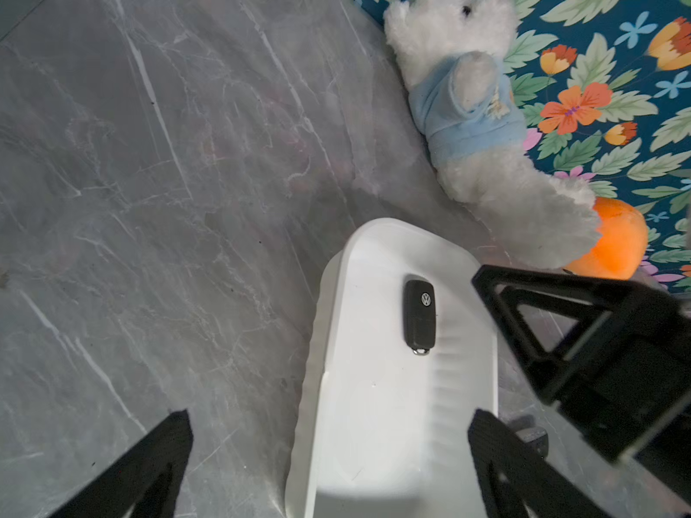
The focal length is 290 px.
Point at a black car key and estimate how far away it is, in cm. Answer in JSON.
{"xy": [420, 314], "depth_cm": 28.5}
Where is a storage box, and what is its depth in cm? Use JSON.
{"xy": [374, 405], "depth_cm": 26.2}
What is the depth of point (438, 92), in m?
0.29
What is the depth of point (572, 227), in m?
0.24
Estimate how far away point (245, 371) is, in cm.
22.1
